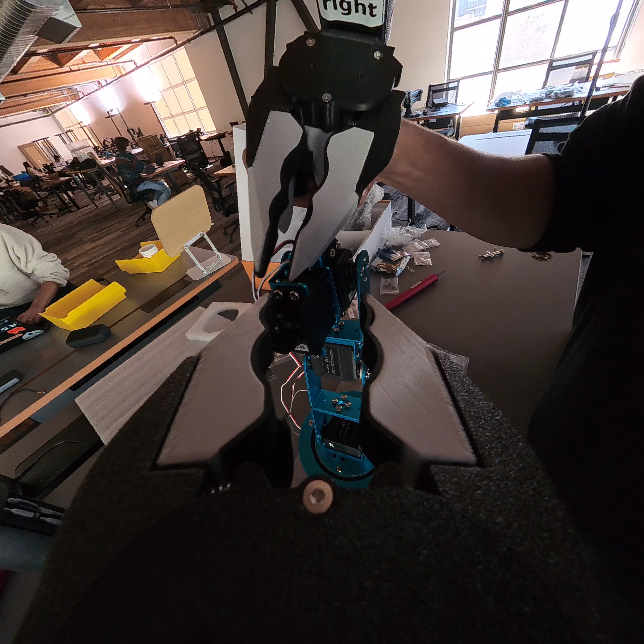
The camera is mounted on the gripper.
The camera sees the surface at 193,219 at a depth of 1.3 m.
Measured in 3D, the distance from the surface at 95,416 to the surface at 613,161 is 0.8 m.
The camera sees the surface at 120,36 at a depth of 4.7 m.
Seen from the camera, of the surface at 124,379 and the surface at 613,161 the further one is the surface at 124,379.
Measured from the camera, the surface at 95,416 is 0.5 m away.
